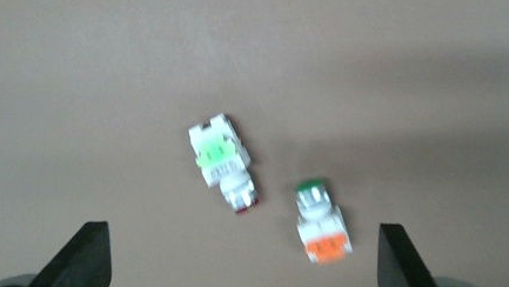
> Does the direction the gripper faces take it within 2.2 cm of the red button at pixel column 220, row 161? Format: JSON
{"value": false}
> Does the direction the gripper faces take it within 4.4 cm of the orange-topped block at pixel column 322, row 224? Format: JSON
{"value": false}
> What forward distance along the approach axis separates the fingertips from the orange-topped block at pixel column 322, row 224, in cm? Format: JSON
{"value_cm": 21.2}
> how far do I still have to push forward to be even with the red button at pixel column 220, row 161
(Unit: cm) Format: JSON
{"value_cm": 22.6}
